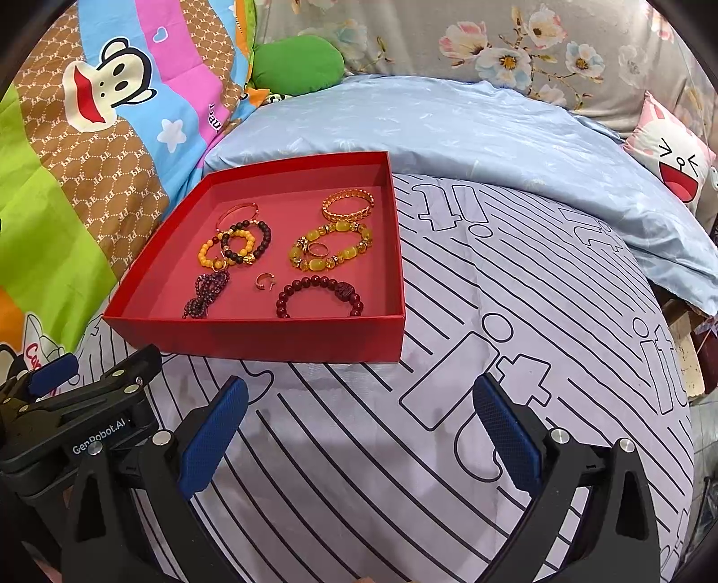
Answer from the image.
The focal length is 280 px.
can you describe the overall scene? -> An open red box holding beaded bracelets and a few rings or bangles sits on a bed with a striped, patterned sheet. Behind it are light blue bedding, floral fabric and some cushions, with a colorful cartoon monkey cloth on the left. Black gripper arms with blue pads reach in from the bottom.
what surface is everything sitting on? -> It's a bed covered with a pale sheet that has black diagonal lines and lettering.
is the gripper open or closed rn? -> It's open, with a wide gap between the blue pads.
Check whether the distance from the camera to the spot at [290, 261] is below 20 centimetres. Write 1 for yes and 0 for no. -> 0
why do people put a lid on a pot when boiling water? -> The lid traps heat, so the water boils faster.
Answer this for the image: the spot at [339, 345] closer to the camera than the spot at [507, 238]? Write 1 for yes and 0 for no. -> 1
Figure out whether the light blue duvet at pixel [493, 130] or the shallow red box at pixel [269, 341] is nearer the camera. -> the shallow red box
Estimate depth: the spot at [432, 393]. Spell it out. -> sixteen centimetres
